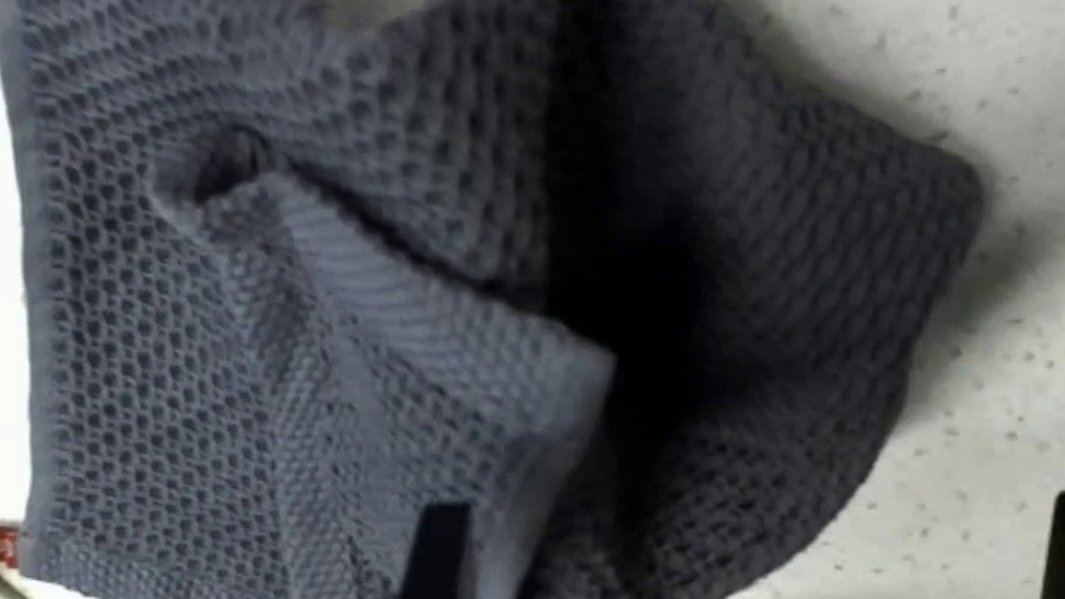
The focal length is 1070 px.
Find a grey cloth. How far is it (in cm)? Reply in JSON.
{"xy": [475, 253], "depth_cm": 15.9}
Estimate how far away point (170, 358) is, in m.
0.239
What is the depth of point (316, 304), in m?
0.205
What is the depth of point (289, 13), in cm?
15.8
